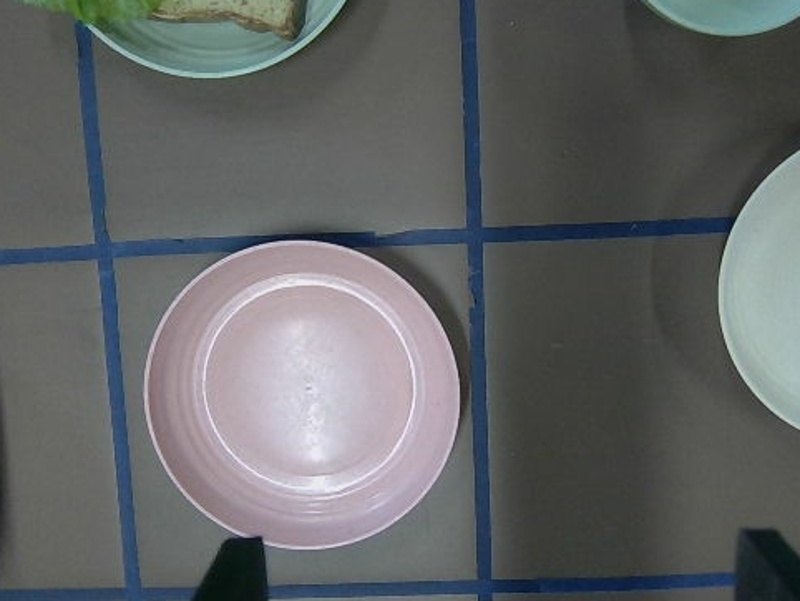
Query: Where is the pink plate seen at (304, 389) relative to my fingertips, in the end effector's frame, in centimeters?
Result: 10.0cm left / 5.6cm down / 34.8cm forward
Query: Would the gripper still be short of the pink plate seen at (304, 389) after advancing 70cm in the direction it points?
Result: no
